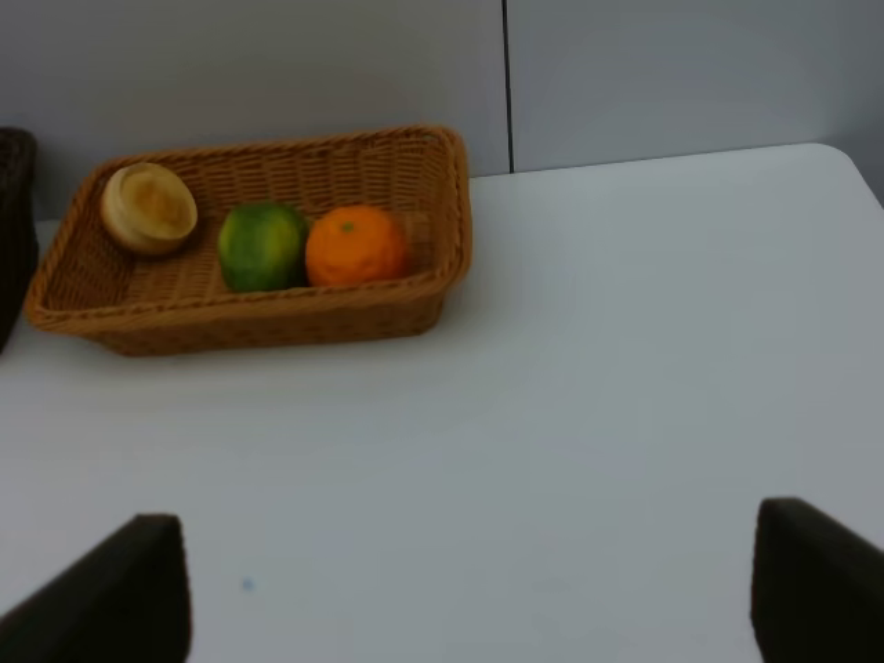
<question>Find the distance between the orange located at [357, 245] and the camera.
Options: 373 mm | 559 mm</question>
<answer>559 mm</answer>
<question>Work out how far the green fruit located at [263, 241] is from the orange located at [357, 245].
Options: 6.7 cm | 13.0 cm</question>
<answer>6.7 cm</answer>
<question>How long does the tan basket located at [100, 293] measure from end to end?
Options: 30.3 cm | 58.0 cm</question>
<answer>30.3 cm</answer>
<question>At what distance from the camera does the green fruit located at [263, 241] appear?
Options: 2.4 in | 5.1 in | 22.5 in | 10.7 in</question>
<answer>22.5 in</answer>
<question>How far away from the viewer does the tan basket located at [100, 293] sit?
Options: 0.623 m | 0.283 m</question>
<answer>0.623 m</answer>
